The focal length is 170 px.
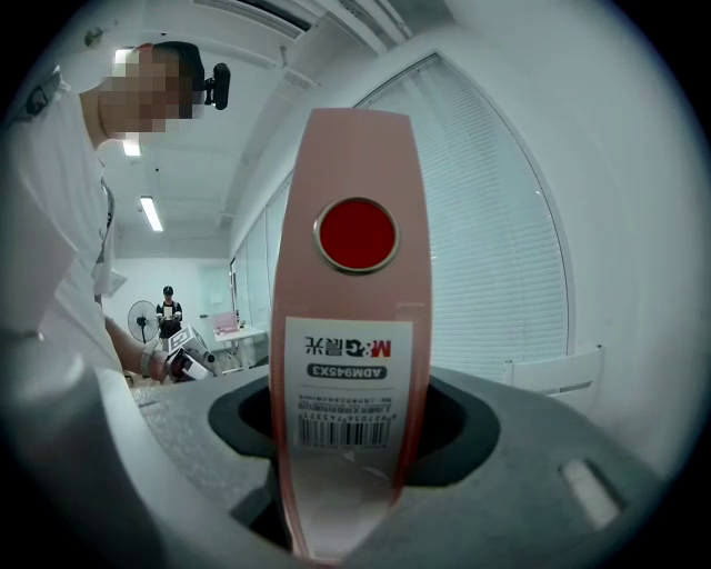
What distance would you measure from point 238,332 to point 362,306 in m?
2.599

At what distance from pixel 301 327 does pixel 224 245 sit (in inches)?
193.80

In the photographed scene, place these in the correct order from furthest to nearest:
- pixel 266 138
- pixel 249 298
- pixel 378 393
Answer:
pixel 249 298 → pixel 266 138 → pixel 378 393

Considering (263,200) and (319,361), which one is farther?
(263,200)

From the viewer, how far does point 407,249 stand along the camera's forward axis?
0.077 m

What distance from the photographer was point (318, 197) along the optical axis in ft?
0.255

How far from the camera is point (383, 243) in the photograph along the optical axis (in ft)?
0.244

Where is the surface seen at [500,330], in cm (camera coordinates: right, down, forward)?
(50.2, 16.7, 45.7)

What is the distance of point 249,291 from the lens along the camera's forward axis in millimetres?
2458

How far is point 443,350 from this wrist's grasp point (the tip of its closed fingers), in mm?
656

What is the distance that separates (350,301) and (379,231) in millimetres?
34

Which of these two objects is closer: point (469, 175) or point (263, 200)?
point (469, 175)

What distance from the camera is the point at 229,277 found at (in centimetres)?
363.6

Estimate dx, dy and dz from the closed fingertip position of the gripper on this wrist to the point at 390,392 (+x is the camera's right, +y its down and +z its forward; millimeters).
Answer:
(24, -2, -39)

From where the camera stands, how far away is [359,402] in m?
0.067

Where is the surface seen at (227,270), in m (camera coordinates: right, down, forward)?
(-3.162, -0.285, 3.620)

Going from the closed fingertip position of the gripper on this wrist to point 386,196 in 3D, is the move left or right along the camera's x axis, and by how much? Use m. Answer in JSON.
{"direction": "right", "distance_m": 0.023}

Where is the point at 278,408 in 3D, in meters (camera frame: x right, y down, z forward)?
(-0.036, 0.060, 0.065)

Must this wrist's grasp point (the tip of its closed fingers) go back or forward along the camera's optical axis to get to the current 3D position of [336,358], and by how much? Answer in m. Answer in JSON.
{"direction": "back", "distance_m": 0.038}

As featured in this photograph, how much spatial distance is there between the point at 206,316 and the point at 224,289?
2.629 feet

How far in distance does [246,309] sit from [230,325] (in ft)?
2.303

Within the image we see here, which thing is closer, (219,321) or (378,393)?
(378,393)

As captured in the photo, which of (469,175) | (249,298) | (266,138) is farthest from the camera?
(249,298)

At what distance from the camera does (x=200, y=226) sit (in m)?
3.257

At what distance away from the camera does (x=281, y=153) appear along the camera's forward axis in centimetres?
156.8

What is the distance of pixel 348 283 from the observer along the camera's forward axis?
74 millimetres
